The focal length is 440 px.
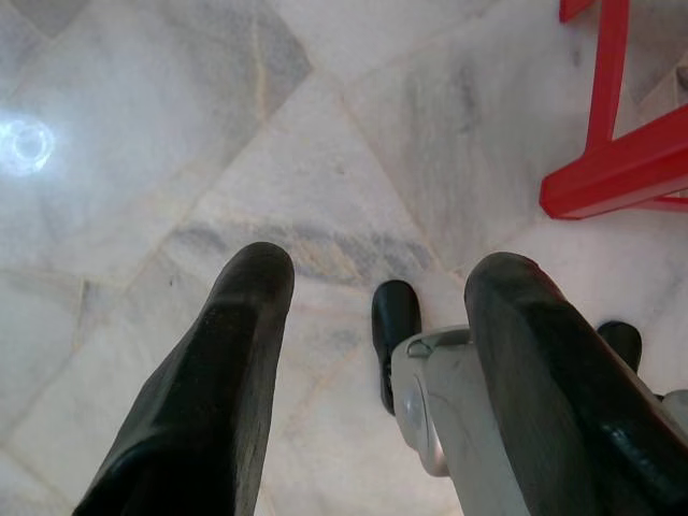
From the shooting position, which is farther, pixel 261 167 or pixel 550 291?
pixel 261 167

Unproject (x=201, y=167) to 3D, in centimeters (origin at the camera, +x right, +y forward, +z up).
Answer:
(-21.8, 65.5, 13.8)

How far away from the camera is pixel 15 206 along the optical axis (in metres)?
0.662

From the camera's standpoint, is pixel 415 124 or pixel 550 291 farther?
pixel 415 124

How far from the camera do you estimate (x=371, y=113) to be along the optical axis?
650 millimetres

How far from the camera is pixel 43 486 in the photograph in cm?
67.0

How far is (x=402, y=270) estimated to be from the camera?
2.136ft

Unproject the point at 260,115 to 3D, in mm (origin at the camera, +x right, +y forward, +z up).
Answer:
(-128, 653, 215)

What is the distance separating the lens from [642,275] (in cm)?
64.6

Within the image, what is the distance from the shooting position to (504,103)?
2.124 feet

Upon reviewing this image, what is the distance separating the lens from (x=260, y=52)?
2.142ft

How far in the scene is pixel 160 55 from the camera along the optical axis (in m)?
0.657

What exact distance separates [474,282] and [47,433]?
79.1cm

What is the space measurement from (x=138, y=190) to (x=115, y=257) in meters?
0.107

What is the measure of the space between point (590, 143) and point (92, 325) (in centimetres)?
74.6

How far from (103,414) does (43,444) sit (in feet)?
0.344

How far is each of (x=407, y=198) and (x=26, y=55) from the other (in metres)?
0.622

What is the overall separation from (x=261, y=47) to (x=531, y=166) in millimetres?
442

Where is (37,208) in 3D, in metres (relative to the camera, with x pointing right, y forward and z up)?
(-0.472, 0.662, 0.078)

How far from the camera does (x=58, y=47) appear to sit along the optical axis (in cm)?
66.2
